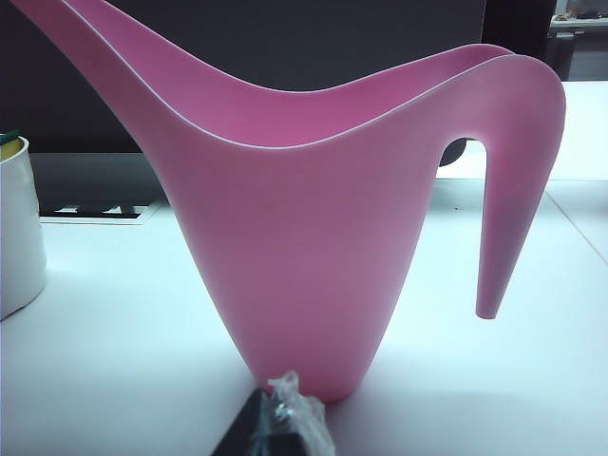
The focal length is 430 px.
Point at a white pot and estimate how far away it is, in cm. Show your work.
Location: (22, 258)
Edge pixels: (23, 138), (23, 306)
Span in pixels = 306 - 138 = 168 px
True span ≈ 15.0 cm
Depth = focal length × true span / span in pixels = 430 × 15.0 / 168 = 38.4 cm
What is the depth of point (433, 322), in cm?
35.1
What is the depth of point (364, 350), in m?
0.261
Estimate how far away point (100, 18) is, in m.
0.227
